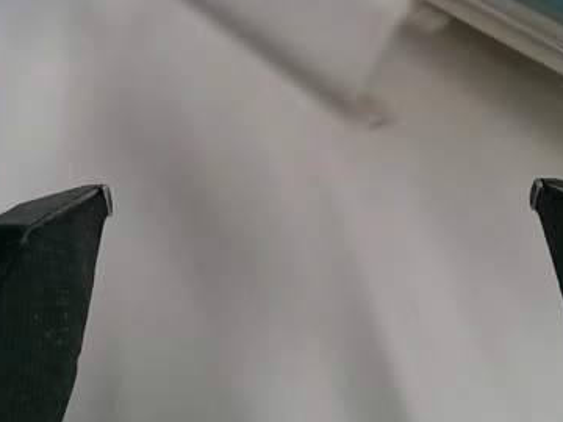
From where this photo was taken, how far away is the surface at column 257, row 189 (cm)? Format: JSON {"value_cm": 22.4}
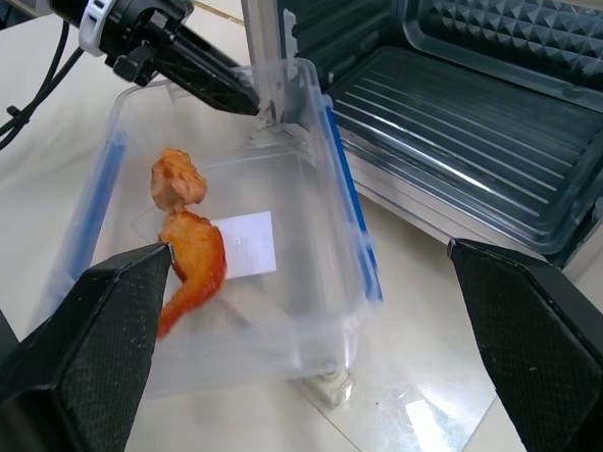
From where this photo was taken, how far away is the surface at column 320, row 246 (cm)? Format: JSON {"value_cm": 29.2}
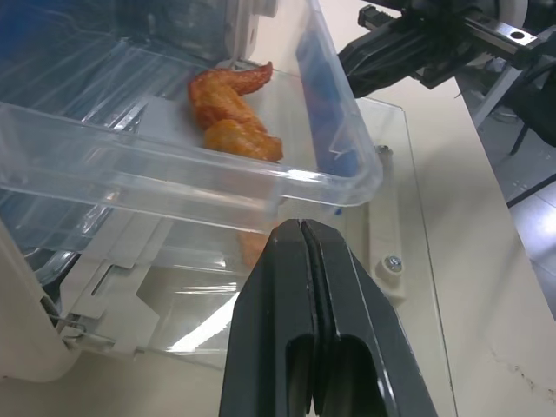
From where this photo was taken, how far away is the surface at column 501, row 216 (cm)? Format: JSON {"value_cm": 26.3}
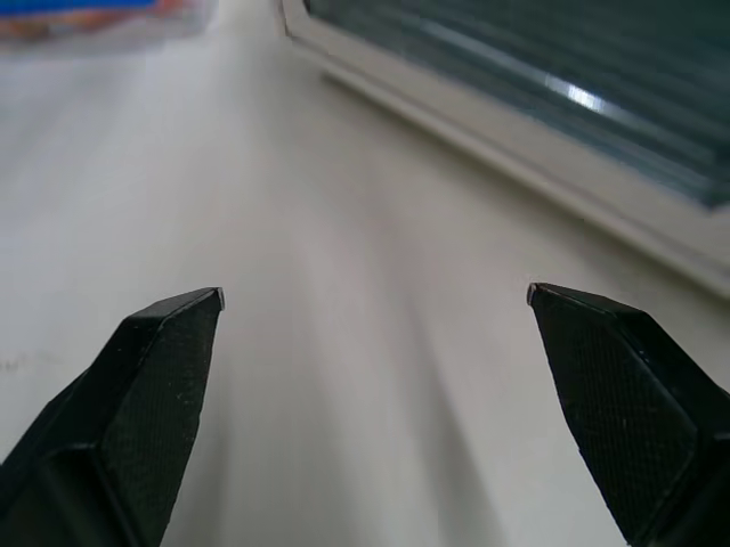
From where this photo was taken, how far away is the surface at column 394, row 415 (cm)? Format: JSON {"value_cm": 15.7}
